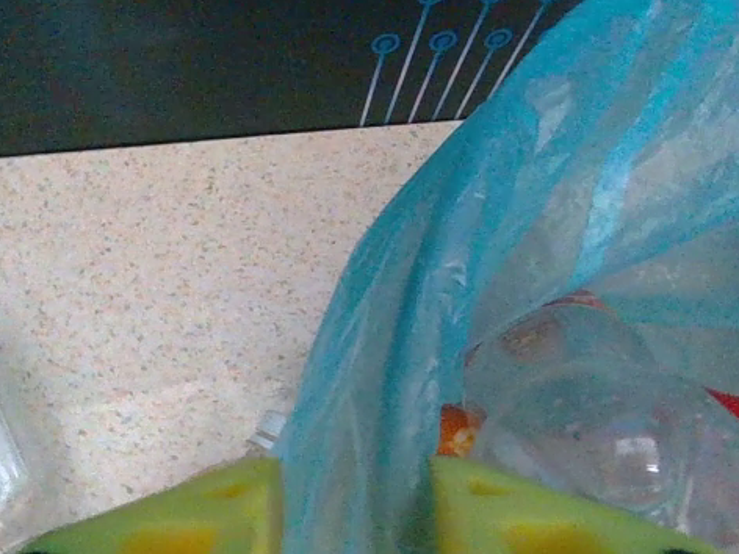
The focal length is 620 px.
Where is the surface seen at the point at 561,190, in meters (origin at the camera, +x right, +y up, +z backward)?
(0.040, 0.018, -0.129)

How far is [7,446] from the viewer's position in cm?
27.9

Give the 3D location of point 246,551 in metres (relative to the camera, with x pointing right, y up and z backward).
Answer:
(-0.013, -0.029, -0.064)

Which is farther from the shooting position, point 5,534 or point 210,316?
point 210,316

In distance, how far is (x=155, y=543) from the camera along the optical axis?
71mm

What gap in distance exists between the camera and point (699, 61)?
136 millimetres

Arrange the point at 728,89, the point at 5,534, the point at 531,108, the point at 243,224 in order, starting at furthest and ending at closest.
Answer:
1. the point at 243,224
2. the point at 5,534
3. the point at 728,89
4. the point at 531,108

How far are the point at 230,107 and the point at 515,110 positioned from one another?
1.004ft

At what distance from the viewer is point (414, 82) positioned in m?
0.406

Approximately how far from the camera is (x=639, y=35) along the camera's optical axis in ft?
0.417

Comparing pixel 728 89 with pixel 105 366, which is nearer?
pixel 728 89

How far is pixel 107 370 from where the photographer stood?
1.154 ft

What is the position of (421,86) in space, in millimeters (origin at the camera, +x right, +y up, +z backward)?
(35, 128, -412)

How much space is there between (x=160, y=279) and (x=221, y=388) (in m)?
0.079

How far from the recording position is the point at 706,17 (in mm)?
133

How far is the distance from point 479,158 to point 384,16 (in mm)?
267

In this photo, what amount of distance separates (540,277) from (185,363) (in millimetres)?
274

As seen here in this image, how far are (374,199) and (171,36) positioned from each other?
169 mm

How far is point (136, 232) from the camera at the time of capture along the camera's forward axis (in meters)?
0.383

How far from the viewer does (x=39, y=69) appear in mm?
320

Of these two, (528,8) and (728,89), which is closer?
(728,89)

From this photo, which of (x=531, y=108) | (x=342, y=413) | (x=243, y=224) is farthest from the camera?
(x=243, y=224)

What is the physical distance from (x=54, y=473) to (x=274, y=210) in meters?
0.203
